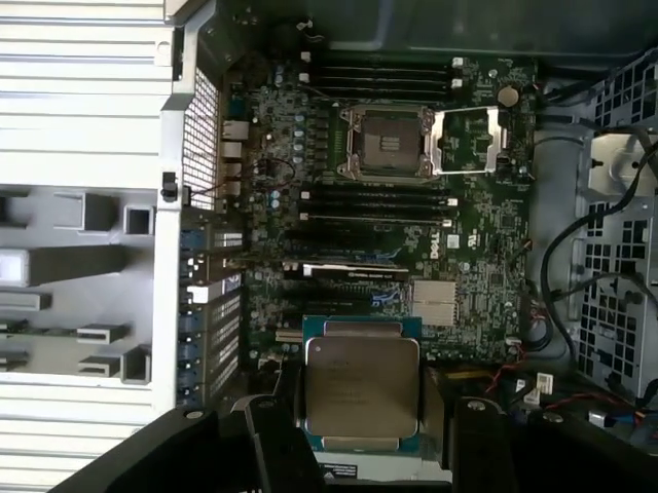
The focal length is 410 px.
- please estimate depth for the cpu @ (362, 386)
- It's about 15.5 centimeters away.
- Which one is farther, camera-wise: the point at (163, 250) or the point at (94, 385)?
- Looks like the point at (94, 385).
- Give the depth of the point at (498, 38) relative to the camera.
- Its depth is about 37.2 centimeters.
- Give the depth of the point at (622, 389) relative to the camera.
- 35.0 centimeters or so.
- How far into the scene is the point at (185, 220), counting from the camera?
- Approximately 30.2 centimeters.
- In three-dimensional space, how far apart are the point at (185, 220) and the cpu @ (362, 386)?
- Roughly 20.4 centimeters.
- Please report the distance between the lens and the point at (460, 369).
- Close to 37.8 centimeters.
